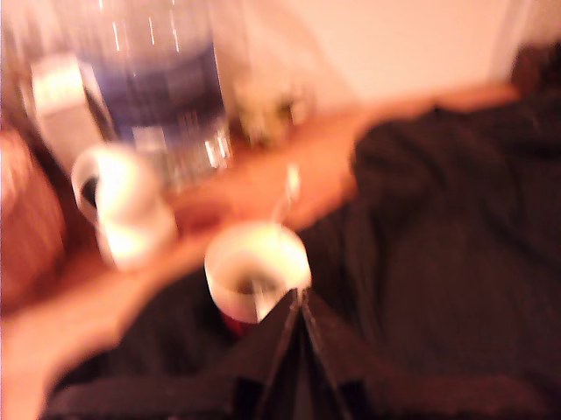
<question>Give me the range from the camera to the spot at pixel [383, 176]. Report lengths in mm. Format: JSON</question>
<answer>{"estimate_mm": 460}</answer>
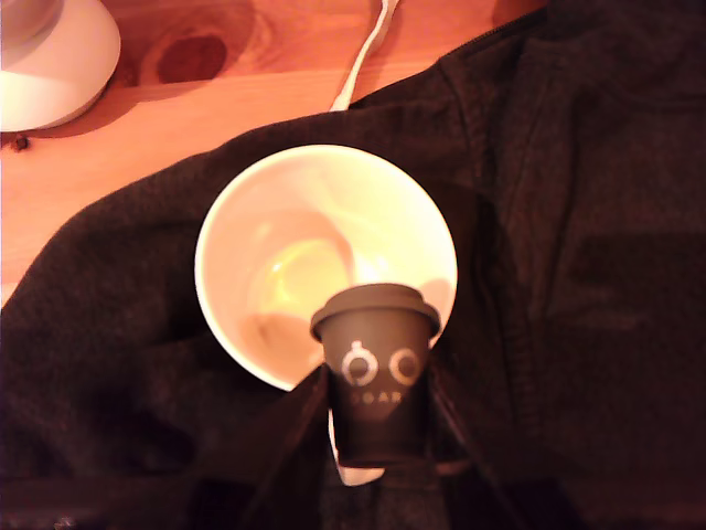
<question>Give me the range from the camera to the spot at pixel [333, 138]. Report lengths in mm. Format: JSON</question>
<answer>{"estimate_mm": 247}</answer>
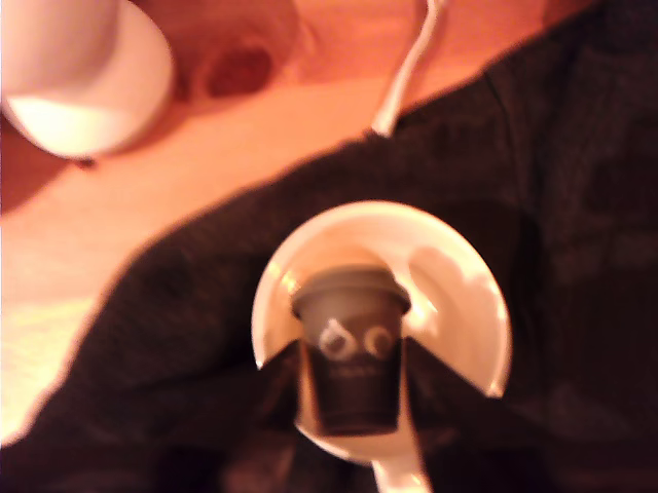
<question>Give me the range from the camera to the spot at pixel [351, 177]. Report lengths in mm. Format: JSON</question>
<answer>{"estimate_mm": 232}</answer>
